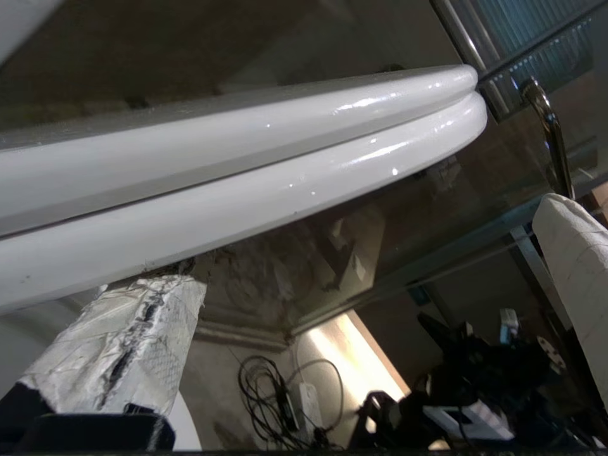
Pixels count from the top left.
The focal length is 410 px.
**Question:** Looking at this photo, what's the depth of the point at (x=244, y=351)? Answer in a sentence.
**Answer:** The point at (x=244, y=351) is at a depth of 117.2 centimetres.

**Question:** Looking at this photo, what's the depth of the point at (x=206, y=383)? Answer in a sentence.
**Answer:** The point at (x=206, y=383) is at a depth of 103.6 centimetres.

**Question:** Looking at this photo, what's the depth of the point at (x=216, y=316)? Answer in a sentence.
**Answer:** The point at (x=216, y=316) is at a depth of 116.4 centimetres.

